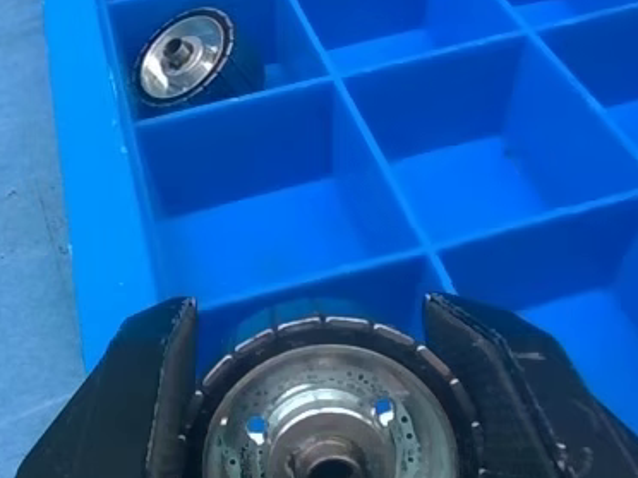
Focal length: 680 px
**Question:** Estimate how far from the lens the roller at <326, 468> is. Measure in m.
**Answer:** 0.080

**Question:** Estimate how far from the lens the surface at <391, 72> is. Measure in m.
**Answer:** 0.167

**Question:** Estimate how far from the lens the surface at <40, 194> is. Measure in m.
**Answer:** 0.201

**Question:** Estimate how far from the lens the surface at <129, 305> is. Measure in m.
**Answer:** 0.113

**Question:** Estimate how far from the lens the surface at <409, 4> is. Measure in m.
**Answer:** 0.212

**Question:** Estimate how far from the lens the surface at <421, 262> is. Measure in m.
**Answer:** 0.126

